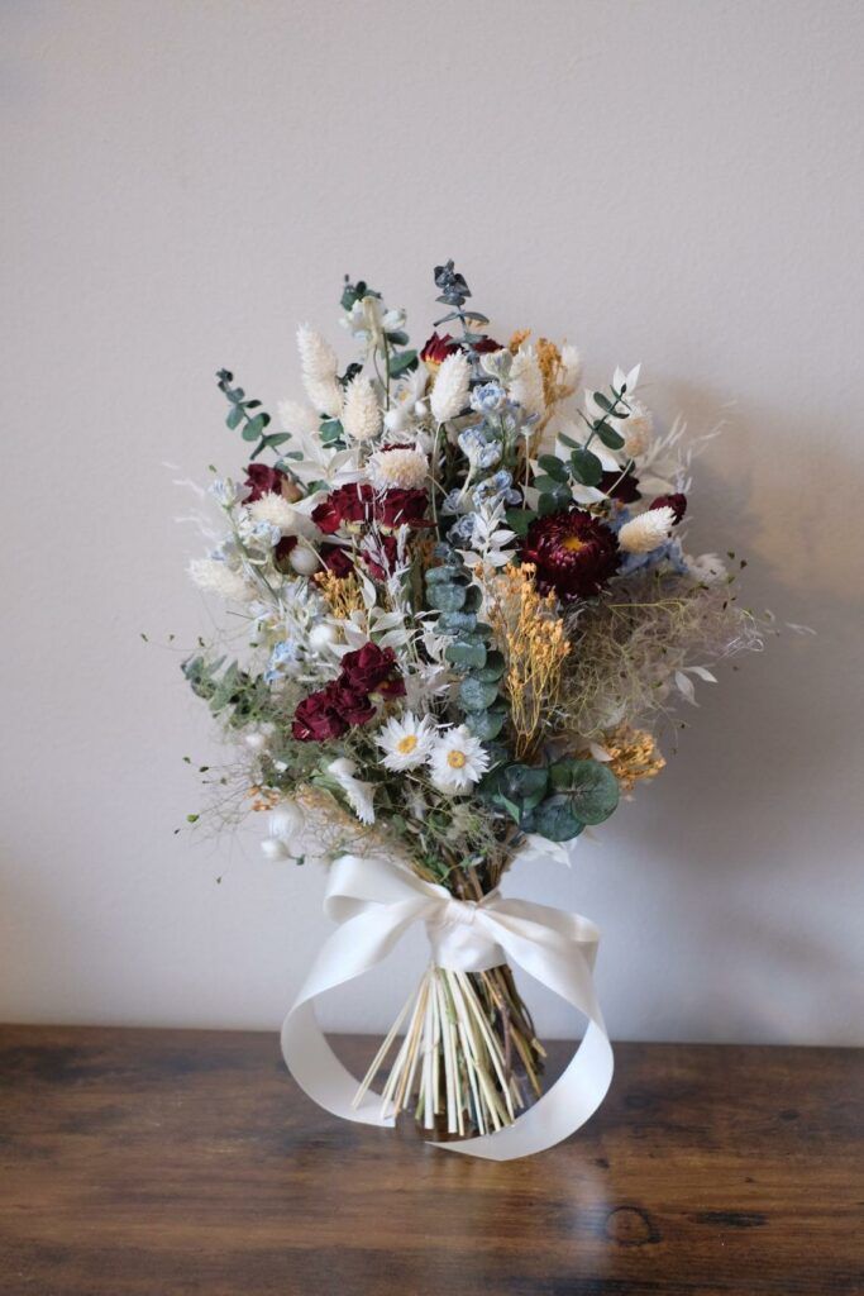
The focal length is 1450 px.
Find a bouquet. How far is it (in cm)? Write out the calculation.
Location: (454, 670)
Opposite edges: (448, 262), (448, 1130)
Span in pixels = 1130 − 262 = 868 px
Physical span ≈ 40.7 cm
Depth = focal length × physical span / span in pixels = 1450 × 40.7 / 868 = 68.0 cm
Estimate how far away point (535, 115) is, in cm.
77.4
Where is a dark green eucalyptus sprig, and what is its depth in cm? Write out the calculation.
Location: (468, 646)
Opposite edges: (442, 544), (493, 739)
Span in pixels = √((493 − 442)² + (739 − 544)²) = 202 px
Physical span ≈ 9.0 cm
Depth = focal length × physical span / span in pixels = 1450 × 9.0 / 202 = 64.6 cm
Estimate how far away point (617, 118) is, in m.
0.771
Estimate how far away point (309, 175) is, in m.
0.786
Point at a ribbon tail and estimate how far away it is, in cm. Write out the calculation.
Location: (583, 1065)
Opposite edges: (542, 1149), (573, 919)
Span in pixels = √((573 − 542)² + (1149 − 919)²) = 232 px
Physical span ≈ 11.8 cm
Depth = focal length × physical span / span in pixels = 1450 × 11.8 / 232 = 73.8 cm
